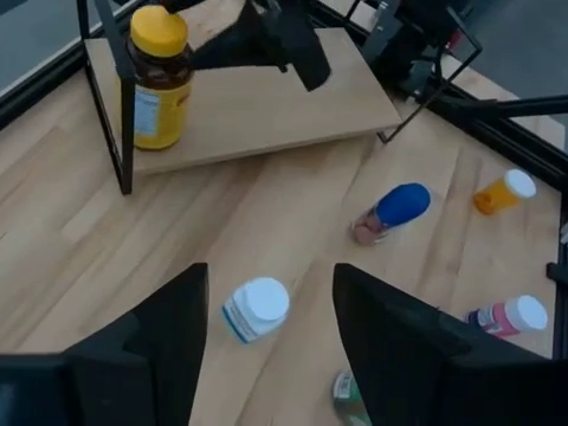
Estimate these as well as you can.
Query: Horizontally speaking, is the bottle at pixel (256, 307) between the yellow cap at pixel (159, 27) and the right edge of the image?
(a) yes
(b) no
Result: (a)
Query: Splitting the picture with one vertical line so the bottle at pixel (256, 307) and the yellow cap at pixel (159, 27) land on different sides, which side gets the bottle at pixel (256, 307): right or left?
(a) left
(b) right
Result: (b)
